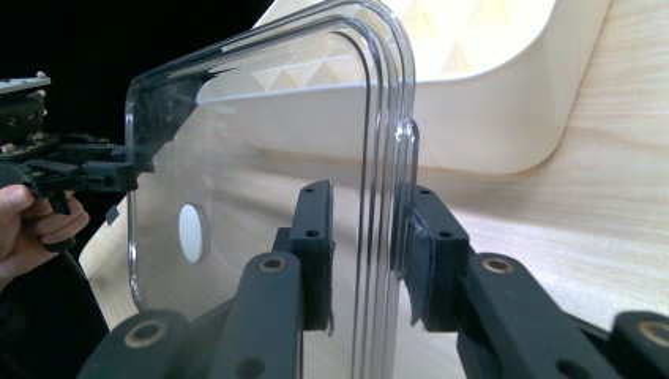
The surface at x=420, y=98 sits 15.4 cm from the camera.
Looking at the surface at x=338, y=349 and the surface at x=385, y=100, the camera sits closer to the surface at x=385, y=100.
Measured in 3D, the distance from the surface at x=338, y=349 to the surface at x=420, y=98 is 13.0 cm.
